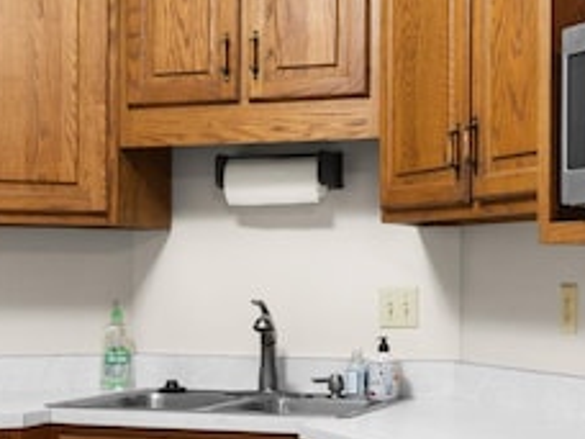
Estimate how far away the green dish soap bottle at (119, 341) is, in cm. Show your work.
Opposite edges: (117, 301), (113, 392)
Physical span: about 24.6 cm
Span in pixels = sqrt((117 - 113)^2 + (392 - 301)^2) = 91 px
Focal length: about 1280 px
Depth = focal length * physical span / span in pixels = 1280 * 24.6 / 91 = 346.0 cm
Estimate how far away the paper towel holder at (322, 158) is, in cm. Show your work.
Opposite edges: (213, 169), (343, 169)
Physical span: about 33.5 cm
Span in pixels = 343 - 213 = 130 px
Depth = focal length * physical span / span in pixels = 1280 * 33.5 / 130 = 329.8 cm
